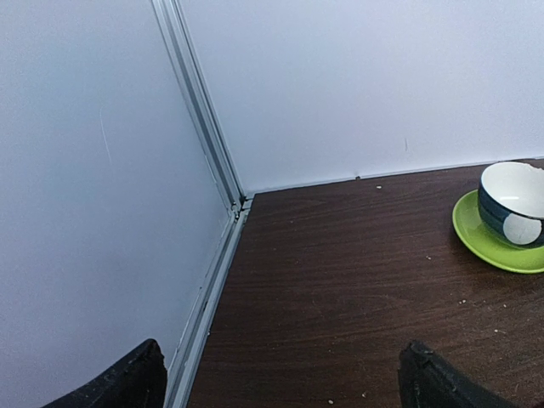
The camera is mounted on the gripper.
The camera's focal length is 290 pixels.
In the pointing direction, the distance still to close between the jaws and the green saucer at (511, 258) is 0.129 metres.
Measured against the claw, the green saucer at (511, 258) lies right.
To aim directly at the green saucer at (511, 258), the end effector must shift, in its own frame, down.
